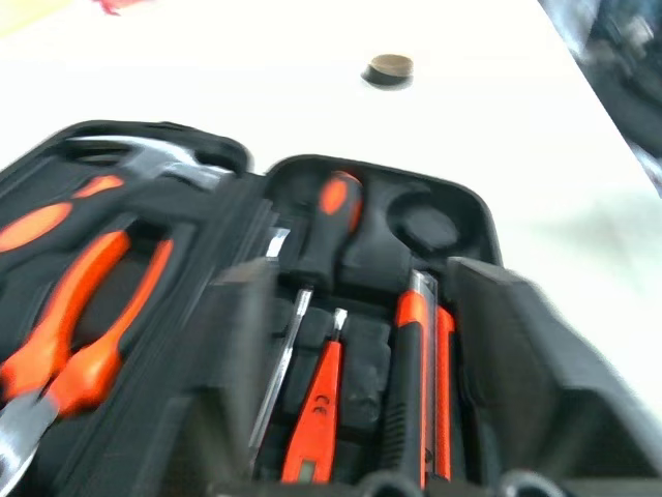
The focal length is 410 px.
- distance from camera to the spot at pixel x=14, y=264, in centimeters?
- Estimated at 18.0 cm.
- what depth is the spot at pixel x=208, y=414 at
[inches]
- About 2.8 in.
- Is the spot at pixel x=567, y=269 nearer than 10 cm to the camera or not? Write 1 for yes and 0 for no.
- 0
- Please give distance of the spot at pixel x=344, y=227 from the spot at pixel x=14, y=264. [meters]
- The distance is about 0.156 m.
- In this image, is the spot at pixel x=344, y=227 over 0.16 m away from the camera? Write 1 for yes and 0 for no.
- 1
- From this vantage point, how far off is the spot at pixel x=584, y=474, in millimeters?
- Estimated at 65 mm.
